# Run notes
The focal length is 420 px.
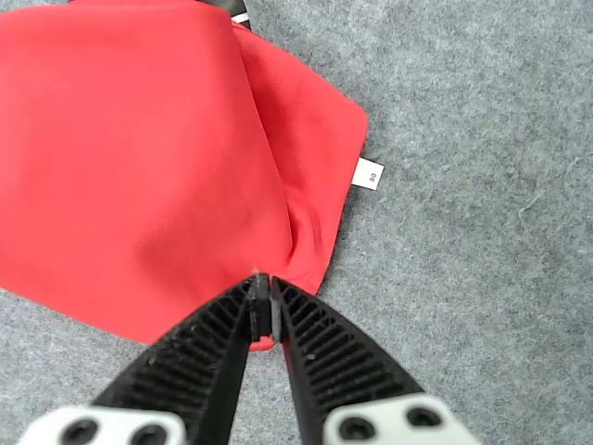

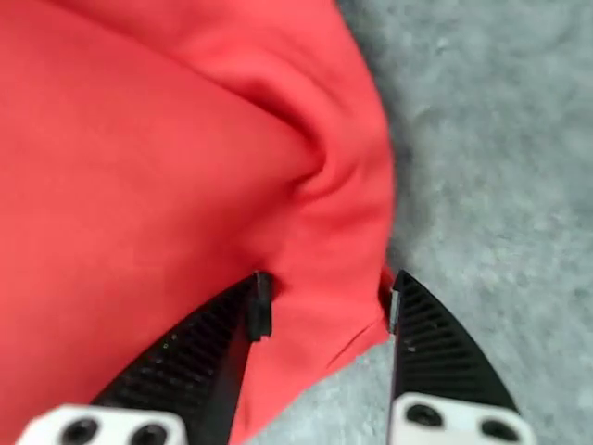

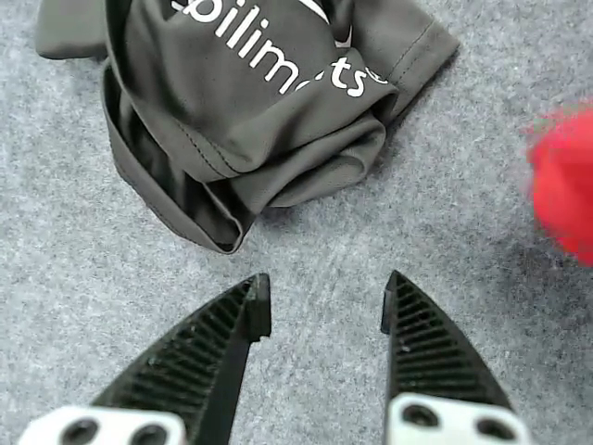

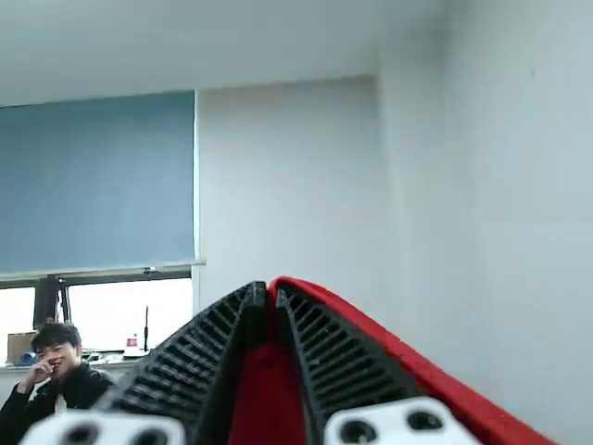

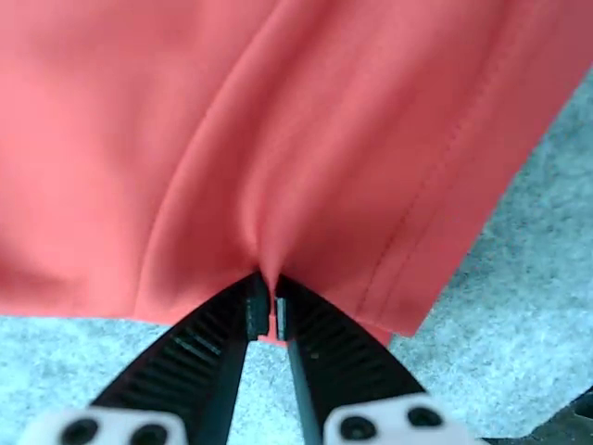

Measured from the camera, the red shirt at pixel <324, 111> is 10.5 centimetres away.
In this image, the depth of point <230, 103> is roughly 10.2 centimetres.
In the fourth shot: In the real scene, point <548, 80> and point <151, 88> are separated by 210.9 centimetres, point to point.
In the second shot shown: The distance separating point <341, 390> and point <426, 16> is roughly 12.7 centimetres.
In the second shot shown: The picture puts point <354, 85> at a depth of 11.4 centimetres.
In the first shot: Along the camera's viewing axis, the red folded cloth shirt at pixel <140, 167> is 17.5 centimetres out.
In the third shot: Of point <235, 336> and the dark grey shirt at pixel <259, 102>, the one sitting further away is the dark grey shirt at pixel <259, 102>.
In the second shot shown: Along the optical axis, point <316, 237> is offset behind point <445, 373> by 4.3 centimetres.
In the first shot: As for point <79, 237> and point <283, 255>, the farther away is point <283, 255>.
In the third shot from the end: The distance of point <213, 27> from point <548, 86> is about 16.6 centimetres.
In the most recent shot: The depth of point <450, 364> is 14.7 centimetres.
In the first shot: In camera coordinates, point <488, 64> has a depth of 25.3 centimetres.
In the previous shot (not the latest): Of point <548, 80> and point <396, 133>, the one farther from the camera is point <396, 133>.
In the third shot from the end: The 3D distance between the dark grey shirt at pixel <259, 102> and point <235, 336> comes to 10.8 centimetres.
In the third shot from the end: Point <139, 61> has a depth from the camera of 17.5 centimetres.
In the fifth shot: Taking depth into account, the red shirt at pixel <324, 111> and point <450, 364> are 10.0 centimetres apart.
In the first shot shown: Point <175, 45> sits 17.5 centimetres from the camera.
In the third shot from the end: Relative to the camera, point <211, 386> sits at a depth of 8.6 centimetres.
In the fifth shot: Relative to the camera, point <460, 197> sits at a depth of 11.5 centimetres.
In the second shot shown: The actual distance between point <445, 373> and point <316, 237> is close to 5.5 centimetres.
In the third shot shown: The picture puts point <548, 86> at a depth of 21.1 centimetres.
